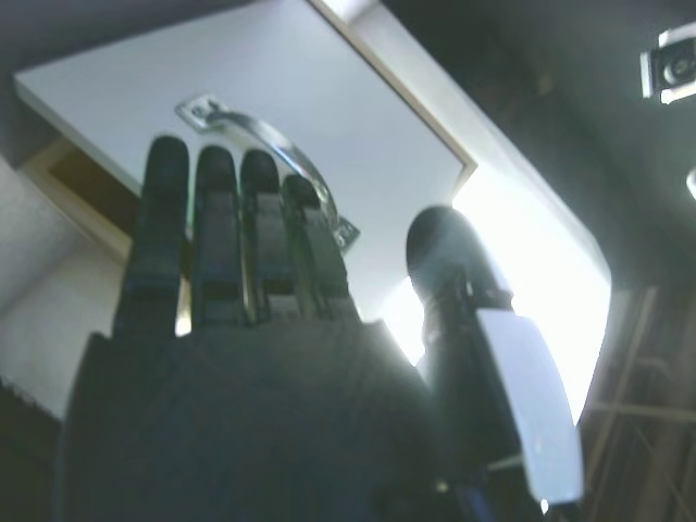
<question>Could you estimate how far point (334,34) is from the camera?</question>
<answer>33.4 centimeters</answer>
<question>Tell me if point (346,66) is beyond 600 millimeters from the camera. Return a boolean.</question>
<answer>False</answer>
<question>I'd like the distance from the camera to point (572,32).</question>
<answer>63.9 centimeters</answer>
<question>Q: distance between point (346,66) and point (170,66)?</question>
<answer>17.3 centimeters</answer>
